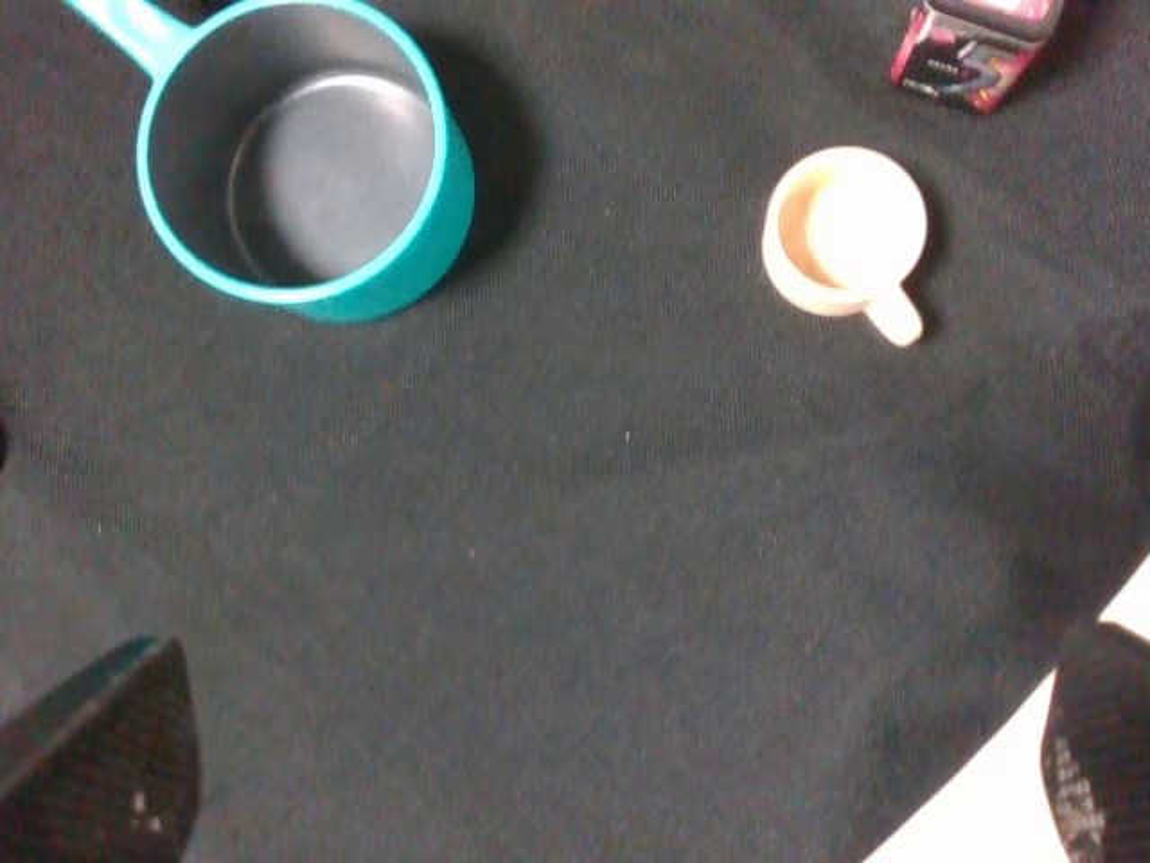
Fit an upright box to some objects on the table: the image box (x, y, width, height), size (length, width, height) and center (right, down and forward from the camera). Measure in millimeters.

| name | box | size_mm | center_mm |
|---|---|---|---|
| small beige cup | [762, 147, 165, 200] | [68, 56, 30] | [99, -67, 409] |

